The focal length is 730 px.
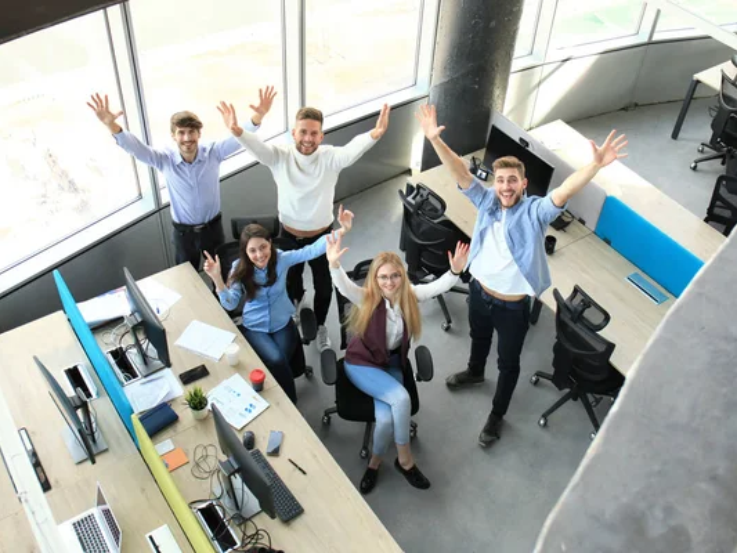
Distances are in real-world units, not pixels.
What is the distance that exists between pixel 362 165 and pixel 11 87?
3072mm

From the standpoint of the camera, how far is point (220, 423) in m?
3.10

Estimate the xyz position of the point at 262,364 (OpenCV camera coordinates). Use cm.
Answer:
(-59, 49, 407)

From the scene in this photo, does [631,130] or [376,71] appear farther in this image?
[631,130]

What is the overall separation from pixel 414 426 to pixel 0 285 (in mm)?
2753

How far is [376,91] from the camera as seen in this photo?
251 inches

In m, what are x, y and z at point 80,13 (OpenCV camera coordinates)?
(-0.68, -0.62, 1.72)

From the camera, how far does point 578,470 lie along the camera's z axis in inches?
18.1

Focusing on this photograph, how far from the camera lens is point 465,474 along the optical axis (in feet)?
14.8

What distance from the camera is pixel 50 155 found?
464 cm

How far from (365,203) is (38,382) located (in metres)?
3.43

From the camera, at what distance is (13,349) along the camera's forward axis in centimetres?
403

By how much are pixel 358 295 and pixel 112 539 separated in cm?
180

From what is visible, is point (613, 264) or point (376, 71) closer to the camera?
point (613, 264)

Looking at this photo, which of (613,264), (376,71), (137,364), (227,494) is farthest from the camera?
(376,71)

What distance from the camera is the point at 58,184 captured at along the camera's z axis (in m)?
4.79

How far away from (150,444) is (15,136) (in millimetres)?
2372

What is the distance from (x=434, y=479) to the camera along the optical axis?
447 centimetres

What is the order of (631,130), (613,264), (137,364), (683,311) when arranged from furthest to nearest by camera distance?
(631,130) > (613,264) > (137,364) > (683,311)

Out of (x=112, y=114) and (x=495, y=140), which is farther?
(x=495, y=140)

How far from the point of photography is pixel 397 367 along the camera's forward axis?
4.27 metres

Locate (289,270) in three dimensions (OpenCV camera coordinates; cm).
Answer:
(-54, -4, 499)

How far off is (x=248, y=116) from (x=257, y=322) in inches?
76.1
